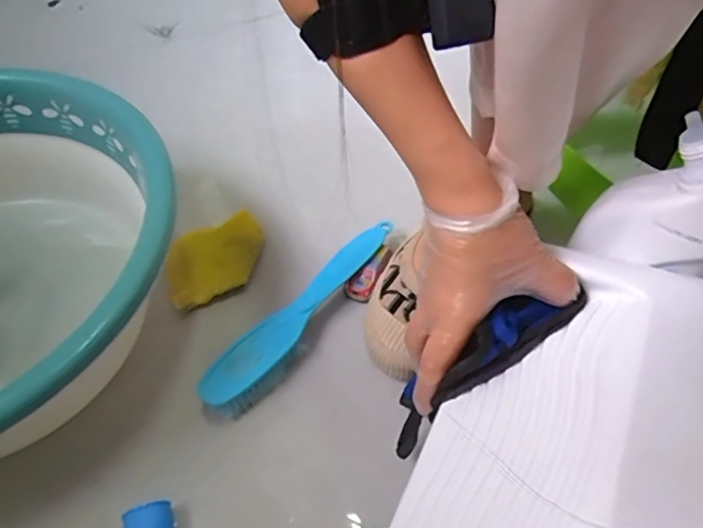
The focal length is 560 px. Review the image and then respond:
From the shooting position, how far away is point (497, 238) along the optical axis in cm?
31.4

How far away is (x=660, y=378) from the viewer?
29.6cm

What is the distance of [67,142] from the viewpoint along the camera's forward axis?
21.31 inches

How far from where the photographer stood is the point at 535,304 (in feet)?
1.149

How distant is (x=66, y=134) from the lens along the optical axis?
0.524 m

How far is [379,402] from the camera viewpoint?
0.463 m

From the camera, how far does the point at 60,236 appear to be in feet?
2.130

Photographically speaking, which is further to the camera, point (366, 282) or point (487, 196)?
point (366, 282)

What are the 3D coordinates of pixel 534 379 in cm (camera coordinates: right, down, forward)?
(10.8, 6.8, 33.2)

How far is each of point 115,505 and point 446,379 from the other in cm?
26.7

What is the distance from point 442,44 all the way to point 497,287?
136mm

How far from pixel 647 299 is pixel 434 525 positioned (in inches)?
6.99

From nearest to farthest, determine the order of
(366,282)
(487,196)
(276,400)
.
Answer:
1. (487,196)
2. (276,400)
3. (366,282)

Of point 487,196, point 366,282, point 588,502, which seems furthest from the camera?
point 366,282

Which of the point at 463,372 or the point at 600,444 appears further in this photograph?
the point at 463,372

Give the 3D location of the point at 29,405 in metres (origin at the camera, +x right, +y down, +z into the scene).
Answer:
(-0.188, 0.082, 0.327)

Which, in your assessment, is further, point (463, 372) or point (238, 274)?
point (238, 274)

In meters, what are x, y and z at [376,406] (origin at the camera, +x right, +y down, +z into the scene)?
(0.021, 0.117, 0.461)

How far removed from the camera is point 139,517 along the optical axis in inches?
15.13

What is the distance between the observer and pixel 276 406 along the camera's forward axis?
0.466 m

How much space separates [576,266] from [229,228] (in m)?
0.331

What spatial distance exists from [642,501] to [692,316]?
116 mm

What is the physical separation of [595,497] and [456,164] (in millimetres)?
177
